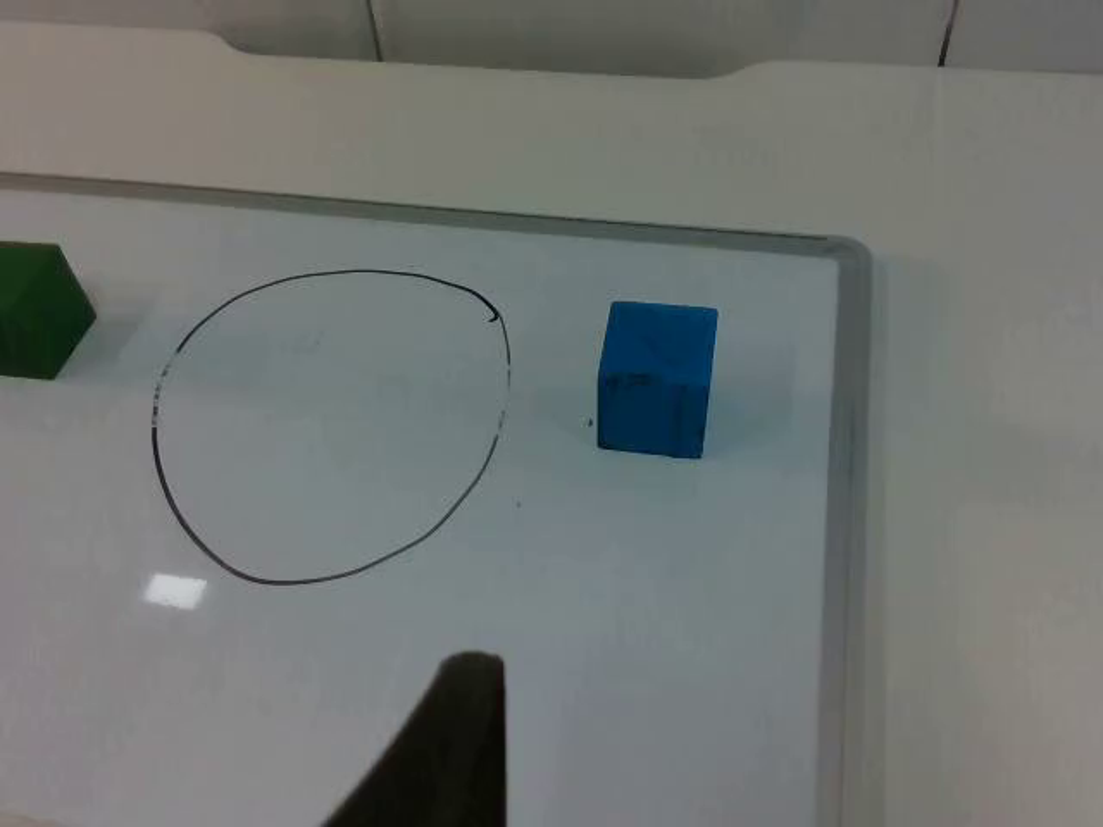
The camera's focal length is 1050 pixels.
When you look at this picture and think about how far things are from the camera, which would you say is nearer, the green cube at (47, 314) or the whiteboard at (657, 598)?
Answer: the whiteboard
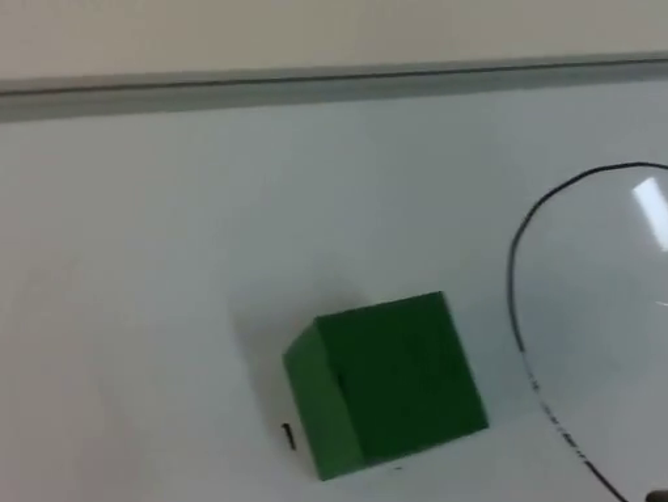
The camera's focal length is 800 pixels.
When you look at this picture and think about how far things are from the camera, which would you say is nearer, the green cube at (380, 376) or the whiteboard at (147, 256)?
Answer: the green cube
